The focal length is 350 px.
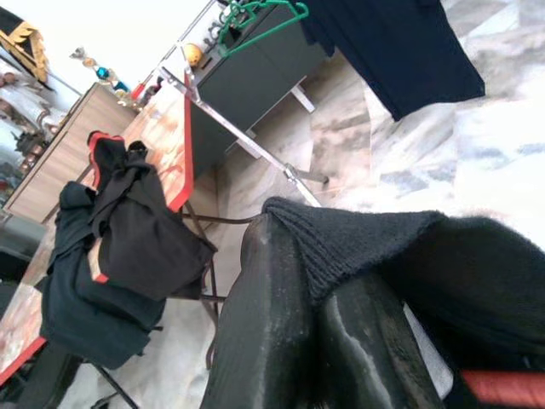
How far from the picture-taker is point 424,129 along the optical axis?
1.300 meters

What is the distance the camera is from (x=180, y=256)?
2.025 ft

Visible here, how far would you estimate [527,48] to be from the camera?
1.195m

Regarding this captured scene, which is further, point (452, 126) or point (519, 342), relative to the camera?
point (452, 126)

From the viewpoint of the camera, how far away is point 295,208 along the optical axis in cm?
7.7

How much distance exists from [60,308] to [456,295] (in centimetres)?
78.0

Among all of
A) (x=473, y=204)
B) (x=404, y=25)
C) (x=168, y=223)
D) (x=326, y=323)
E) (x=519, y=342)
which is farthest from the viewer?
(x=473, y=204)

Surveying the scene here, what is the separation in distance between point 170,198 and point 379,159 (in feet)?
3.247

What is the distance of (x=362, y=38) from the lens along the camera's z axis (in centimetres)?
94.3

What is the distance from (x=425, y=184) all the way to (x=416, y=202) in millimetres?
73

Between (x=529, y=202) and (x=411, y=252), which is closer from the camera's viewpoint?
(x=411, y=252)

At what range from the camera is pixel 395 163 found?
131.1 cm

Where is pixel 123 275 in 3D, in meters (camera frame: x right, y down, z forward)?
(-0.273, 0.127, 0.627)

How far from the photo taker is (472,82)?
0.970m

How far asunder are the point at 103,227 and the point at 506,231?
0.767 meters

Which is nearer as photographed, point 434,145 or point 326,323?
point 326,323

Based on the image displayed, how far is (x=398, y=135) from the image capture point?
1.382 metres

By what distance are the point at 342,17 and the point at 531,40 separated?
771mm

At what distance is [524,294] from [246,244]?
61mm

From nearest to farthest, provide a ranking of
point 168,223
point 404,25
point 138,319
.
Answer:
point 168,223
point 138,319
point 404,25

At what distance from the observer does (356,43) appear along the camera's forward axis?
3.179 feet

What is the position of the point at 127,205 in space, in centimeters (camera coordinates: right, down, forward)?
(-29.6, 0.2, 69.5)

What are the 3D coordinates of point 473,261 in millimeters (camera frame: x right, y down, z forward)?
(40, 11, 71)
